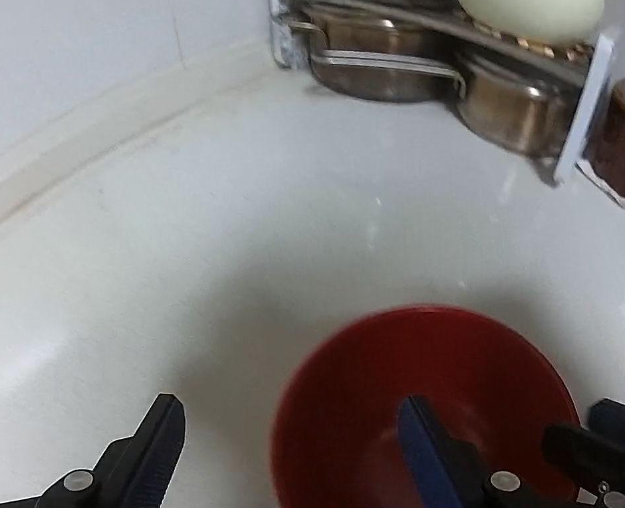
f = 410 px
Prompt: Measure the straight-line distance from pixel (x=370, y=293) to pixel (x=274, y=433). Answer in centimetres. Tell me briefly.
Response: Around 14.3 cm, point to point.

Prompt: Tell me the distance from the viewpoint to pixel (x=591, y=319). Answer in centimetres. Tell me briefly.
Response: Close to 25.7 cm.

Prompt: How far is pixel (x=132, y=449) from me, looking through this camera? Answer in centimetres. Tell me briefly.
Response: Approximately 8.0 cm.

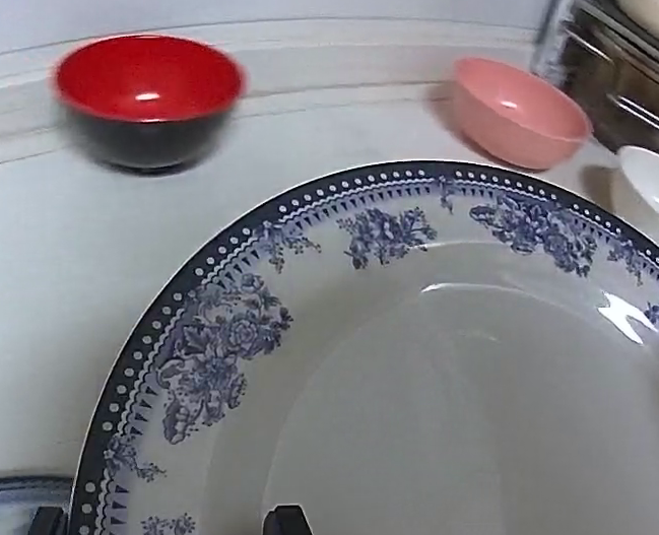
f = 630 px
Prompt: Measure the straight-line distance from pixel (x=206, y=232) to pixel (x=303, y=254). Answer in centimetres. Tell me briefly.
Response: Around 22.3 cm, point to point.

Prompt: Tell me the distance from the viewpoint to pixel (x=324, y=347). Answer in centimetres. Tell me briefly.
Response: Close to 14.9 cm.

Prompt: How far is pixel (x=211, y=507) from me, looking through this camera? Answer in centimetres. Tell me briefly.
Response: Approximately 11.5 cm.

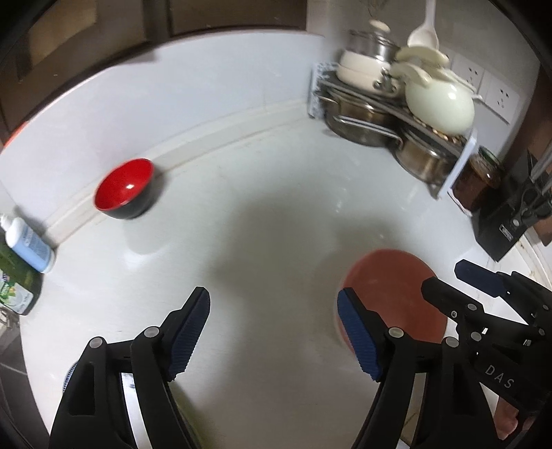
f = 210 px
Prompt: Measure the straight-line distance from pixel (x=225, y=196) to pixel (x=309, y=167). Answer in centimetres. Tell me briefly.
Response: Around 16.8 cm, point to point.

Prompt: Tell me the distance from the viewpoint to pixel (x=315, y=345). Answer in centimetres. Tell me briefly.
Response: Close to 21.1 cm.

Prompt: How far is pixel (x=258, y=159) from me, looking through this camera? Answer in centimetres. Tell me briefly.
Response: Approximately 39.5 cm.

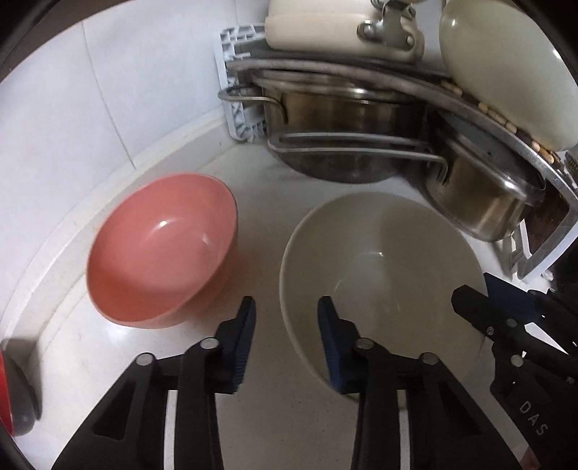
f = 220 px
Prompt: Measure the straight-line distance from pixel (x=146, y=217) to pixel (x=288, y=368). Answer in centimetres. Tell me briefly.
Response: Around 16.7 cm, point to point.

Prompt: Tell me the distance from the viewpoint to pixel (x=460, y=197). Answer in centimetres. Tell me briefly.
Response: Close to 16.2 cm.

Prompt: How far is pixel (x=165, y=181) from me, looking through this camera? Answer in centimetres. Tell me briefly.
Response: Approximately 16.5 cm.

